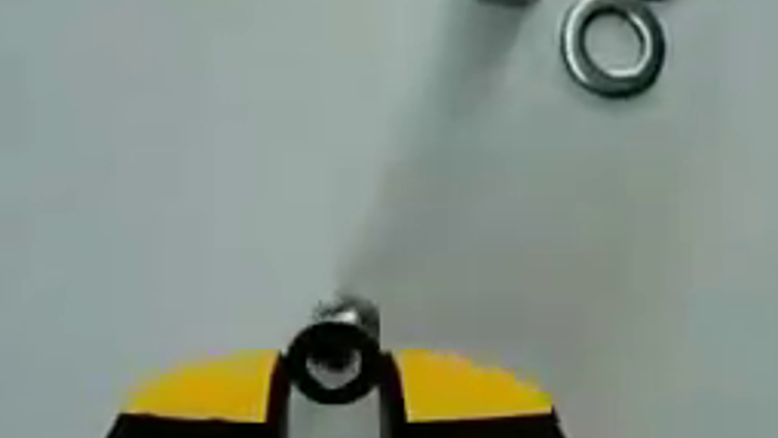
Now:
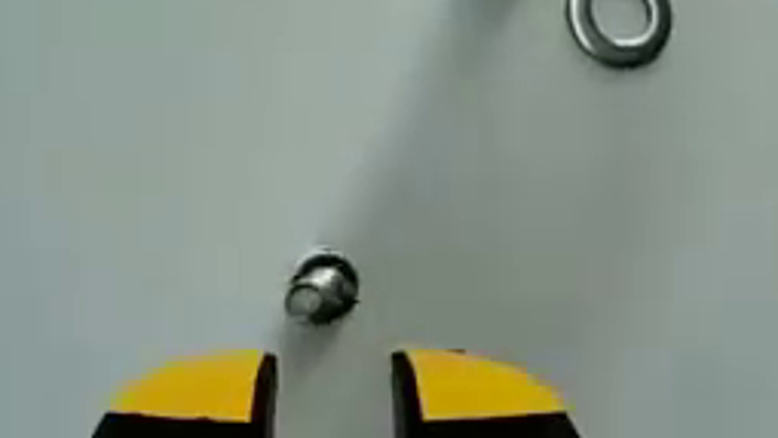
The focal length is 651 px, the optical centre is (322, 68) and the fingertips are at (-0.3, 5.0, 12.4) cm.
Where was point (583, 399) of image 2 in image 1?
[590, 413]
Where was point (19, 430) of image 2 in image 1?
out of view
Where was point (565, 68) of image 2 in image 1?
[561, 100]
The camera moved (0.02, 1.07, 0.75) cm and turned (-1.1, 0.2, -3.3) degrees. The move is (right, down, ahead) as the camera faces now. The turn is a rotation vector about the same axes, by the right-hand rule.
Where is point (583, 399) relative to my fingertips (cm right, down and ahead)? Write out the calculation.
Same point in image 1: (590, 413)
Lens distortion: too large to triangulate
Depth: about 16.1 cm
Right of the camera: about 7.6 cm
Down from the camera: about 9.7 cm
From the fingertips = (right, down, depth) - fingertips = (7.6, 9.7, 16.1) - (-0.3, 5.0, 12.4) = (7.9, 4.7, 3.7) cm
Between the fingers? no
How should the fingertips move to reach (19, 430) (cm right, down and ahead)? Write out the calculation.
Same point in image 1: out of view, so can't triangulate
Depth: about 17.3 cm
Right of the camera: about -10.0 cm
Down from the camera: about 11.9 cm
From the fingertips = (right, down, depth) - fingertips = (-10.0, 11.9, 17.3) - (-0.3, 5.0, 12.4) = (-9.7, 6.9, 4.9) cm
Between the fingers? no
